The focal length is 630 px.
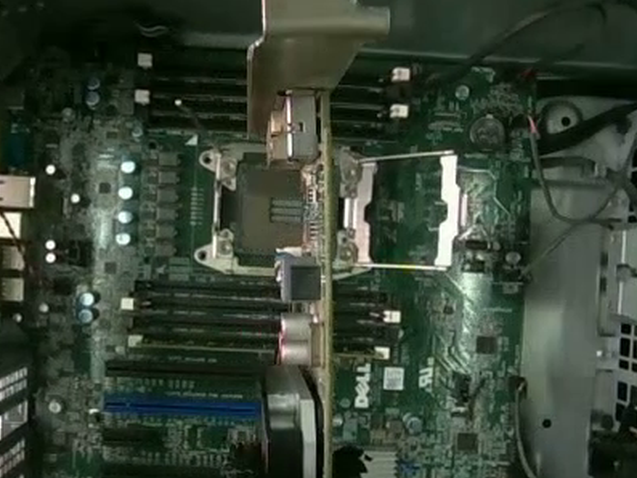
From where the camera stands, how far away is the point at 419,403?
37.5 centimetres

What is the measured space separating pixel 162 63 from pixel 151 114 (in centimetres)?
2.9

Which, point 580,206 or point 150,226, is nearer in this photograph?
point 150,226

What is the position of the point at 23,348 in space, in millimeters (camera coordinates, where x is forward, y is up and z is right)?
(342, -62, -168)

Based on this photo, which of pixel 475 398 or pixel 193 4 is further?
pixel 475 398

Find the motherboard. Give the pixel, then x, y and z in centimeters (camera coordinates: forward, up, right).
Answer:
(440,339), at (37.7, -6.0, 7.1)

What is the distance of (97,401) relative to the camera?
1.170 feet

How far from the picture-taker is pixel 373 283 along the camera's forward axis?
37.5 centimetres

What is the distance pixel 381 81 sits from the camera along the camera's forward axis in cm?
37.6

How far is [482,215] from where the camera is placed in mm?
381

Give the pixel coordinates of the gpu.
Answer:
[305,324]

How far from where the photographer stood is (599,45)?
1.153ft

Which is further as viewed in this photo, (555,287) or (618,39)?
(555,287)

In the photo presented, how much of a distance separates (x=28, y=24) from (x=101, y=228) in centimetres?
11.5

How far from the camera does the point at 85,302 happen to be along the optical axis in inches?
13.83

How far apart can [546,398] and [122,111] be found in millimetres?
308

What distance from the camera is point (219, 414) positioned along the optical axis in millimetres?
360

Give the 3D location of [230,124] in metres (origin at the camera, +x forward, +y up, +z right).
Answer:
(0.369, 0.066, -0.052)

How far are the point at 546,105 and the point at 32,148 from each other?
12.19 inches
